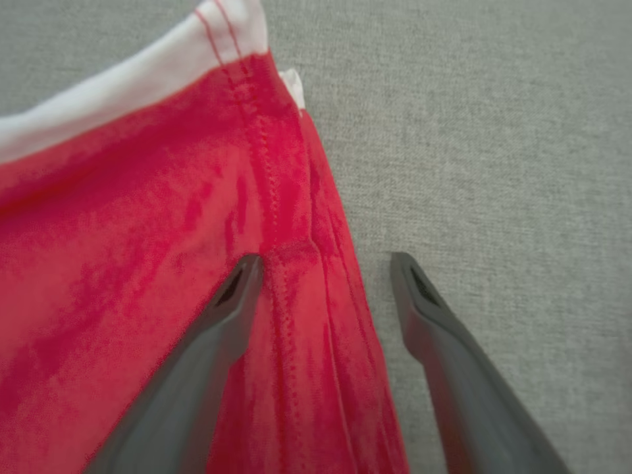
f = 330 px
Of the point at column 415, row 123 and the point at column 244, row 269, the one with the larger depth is the point at column 415, row 123.
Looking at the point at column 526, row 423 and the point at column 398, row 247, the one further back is the point at column 398, row 247.
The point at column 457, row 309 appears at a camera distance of 10.0cm.
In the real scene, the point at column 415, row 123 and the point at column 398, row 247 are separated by 4.9cm, point to point.
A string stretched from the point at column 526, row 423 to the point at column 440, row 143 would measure 9.2cm.
